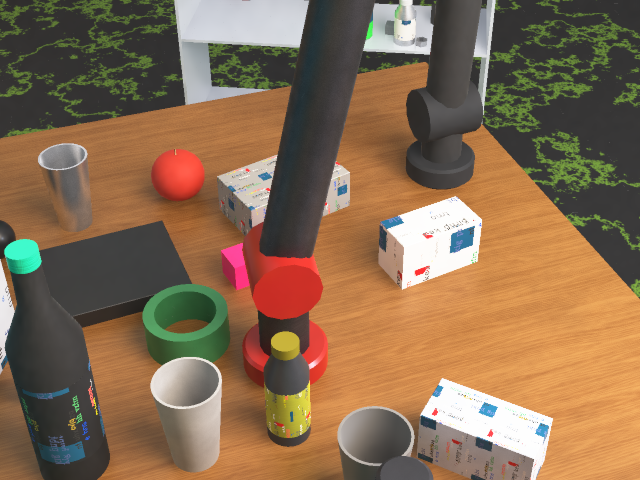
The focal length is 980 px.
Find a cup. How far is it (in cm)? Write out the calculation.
Pixel: (68, 184)
Opposite edges: (58, 144), (86, 228)
Apparent span = √((86 − 58)² + (228 − 144)²) = 89 px
Real span ≈ 12.6 cm
Depth = focal length × real span / apparent span = 980 × 12.6 / 89 = 138.7 cm
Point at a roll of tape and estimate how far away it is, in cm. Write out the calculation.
Pixel: (182, 309)
Opposite edges: (144, 326), (228, 321)
Apparent span = √((228 − 144)² + (326 − 321)²) = 84 px
Real span ≈ 10.2 cm
Depth = focal length × real span / apparent span = 980 × 10.2 / 84 = 119.0 cm
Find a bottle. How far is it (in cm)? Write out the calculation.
Pixel: (287, 391)
Opposite edges: (265, 389), (309, 388)
Apparent span = √((309 − 265)² + (389 − 388)²) = 44 px
Real span ≈ 4.7 cm
Depth = focal length × real span / apparent span = 980 × 4.7 / 44 = 104.7 cm
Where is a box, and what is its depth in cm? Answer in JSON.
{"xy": [112, 272], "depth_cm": 130.2}
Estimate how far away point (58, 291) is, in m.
1.273
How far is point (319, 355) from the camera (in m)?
1.162
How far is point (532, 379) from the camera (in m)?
1.177
